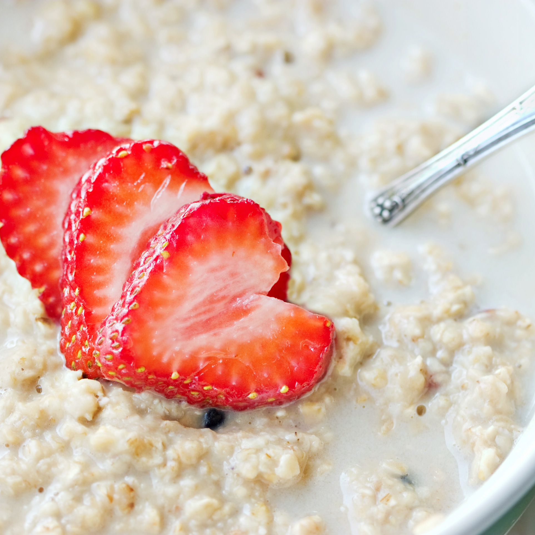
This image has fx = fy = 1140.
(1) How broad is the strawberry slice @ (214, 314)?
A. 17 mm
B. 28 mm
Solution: B. 28 mm
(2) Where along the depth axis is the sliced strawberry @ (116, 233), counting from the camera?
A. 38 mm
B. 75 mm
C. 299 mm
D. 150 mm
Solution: D. 150 mm
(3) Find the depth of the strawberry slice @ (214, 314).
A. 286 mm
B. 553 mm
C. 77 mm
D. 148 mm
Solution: D. 148 mm
